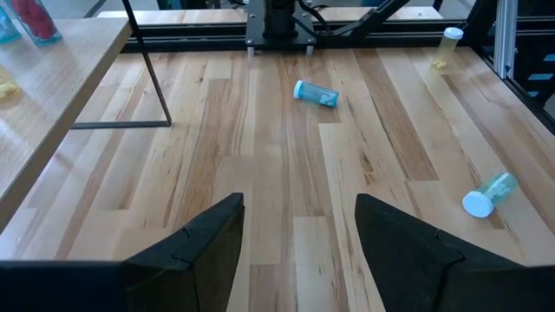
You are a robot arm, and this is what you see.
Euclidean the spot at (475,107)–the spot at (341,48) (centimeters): 24
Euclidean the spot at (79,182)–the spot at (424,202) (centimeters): 40
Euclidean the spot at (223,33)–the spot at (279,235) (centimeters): 42
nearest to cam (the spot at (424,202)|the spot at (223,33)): spot at (424,202)
